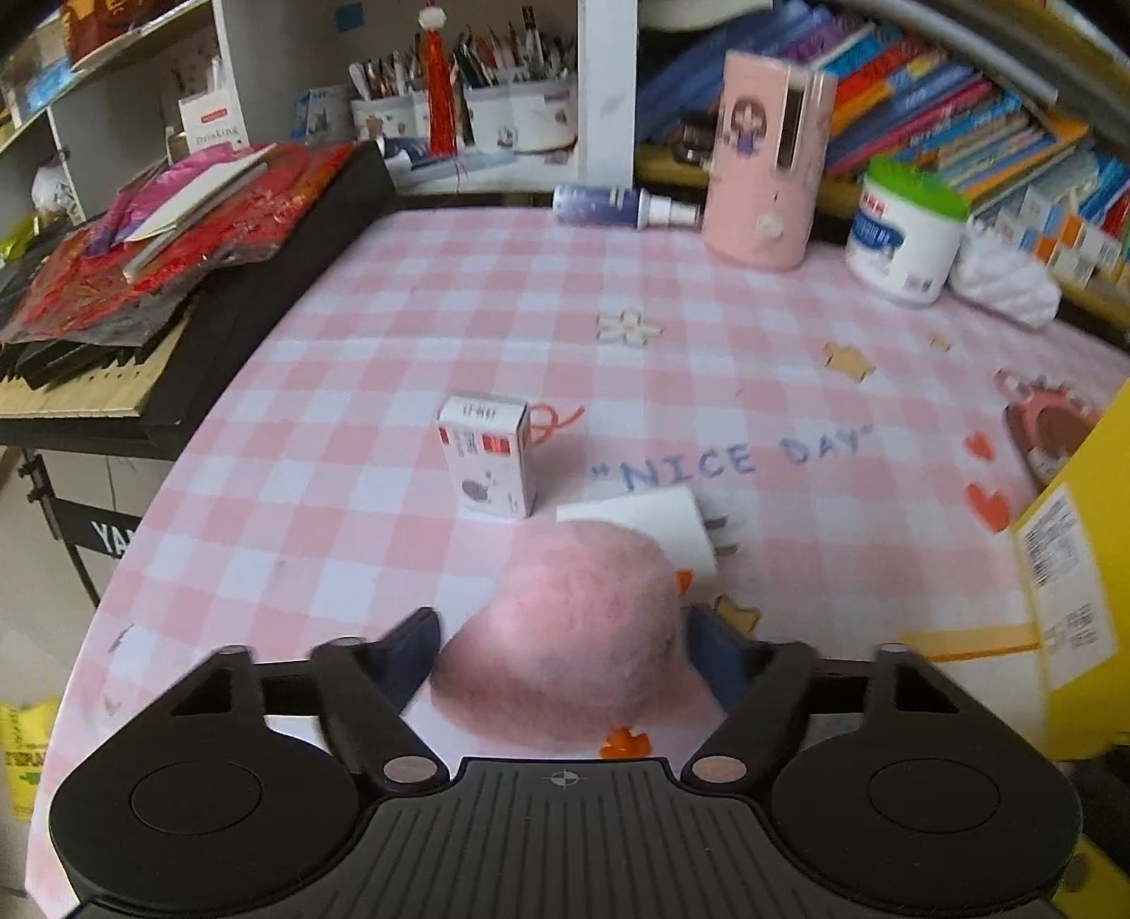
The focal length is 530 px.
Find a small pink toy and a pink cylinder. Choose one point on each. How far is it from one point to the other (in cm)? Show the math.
Small pink toy: at (574, 655), depth ~ 11.1 cm
Pink cylinder: at (775, 113), depth ~ 26.6 cm
Difference across the image ~ 31.6 cm
Depth difference = 26.6 - 11.1 = 15.5 cm
Straight-line distance = sqrt(difference across the image**2 + depth difference**2) = sqrt(31.6**2 + 15.5**2) = 35.2 cm
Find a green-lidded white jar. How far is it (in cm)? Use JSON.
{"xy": [908, 225], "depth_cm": 29.7}
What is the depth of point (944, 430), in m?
0.26
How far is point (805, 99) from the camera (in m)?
0.25
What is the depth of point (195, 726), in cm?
5.9
